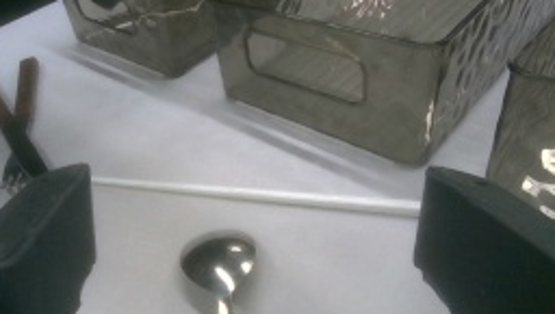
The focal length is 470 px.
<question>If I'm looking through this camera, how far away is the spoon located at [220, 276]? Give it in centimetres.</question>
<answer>about 22.4 centimetres</answer>
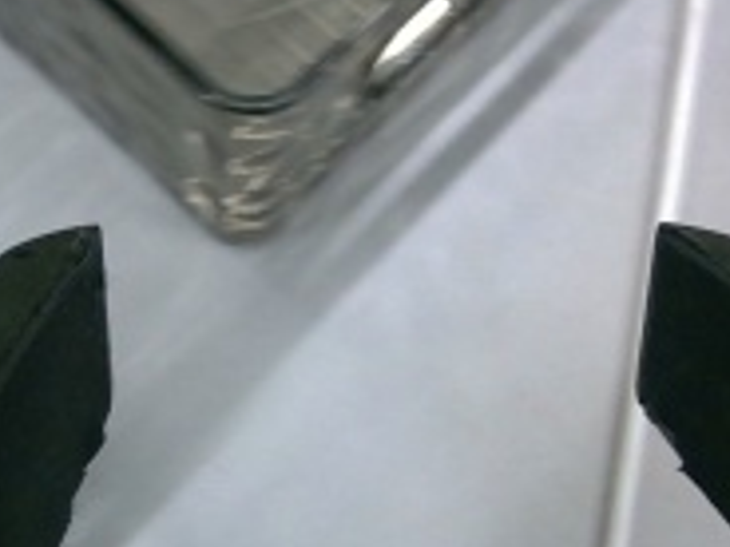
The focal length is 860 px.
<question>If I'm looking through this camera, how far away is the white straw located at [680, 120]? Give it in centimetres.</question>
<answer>about 23.5 centimetres</answer>
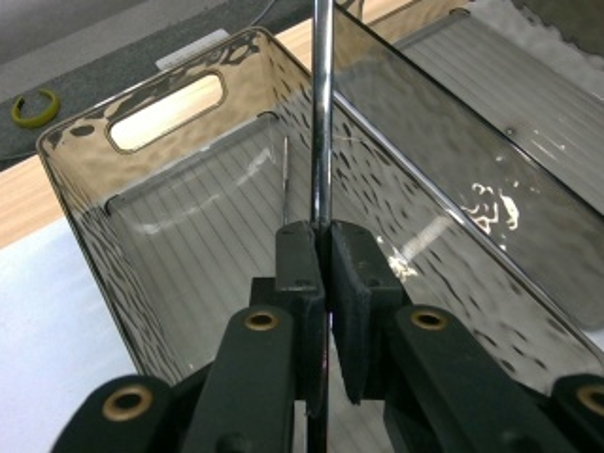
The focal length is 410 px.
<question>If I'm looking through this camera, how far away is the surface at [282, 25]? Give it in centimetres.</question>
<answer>about 145.5 centimetres</answer>
